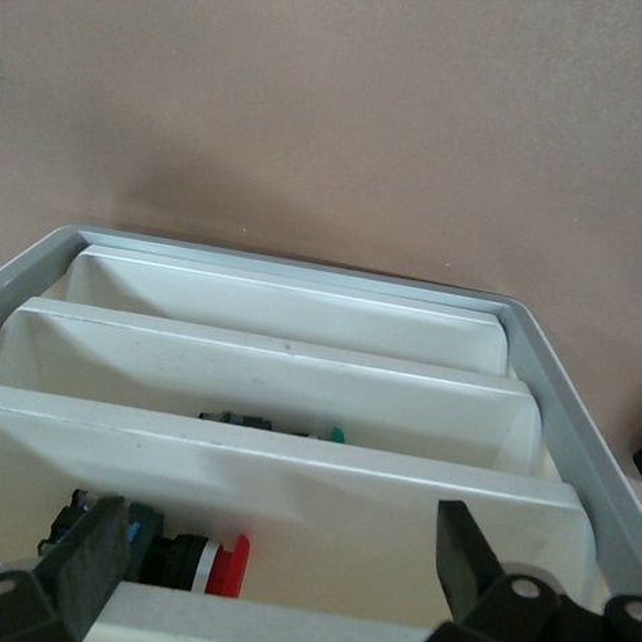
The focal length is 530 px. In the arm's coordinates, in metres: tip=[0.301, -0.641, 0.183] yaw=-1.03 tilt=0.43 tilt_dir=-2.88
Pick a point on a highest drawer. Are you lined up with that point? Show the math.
Highest drawer: pixel (312, 630)
Spot straight below the gripper: (282, 529)
Offset right in the picture ≈ 0.013 m
Offset up in the picture ≈ -0.004 m
Picture right, in the arm's axes = (cos(yaw), sin(yaw)) = (cos(-1.03), sin(-1.03)) = (0.515, -0.857)
Picture up, in the arm's axes = (-sin(yaw), cos(yaw)) = (0.857, 0.515)
Move = offset right * picture right + offset up * picture up = 0.013 * (0.515, -0.857) + (-0.004) * (0.857, 0.515) = (0.003, -0.013) m
Target = tip + move = (0.301, -0.641) + (0.003, -0.013) = (0.304, -0.654) m
Length of the move = sqrt(0.003^2 + (-0.013)^2) = 0.013 m
Lined up (within 0.02 m)? 0.013 < 0.02, so yes
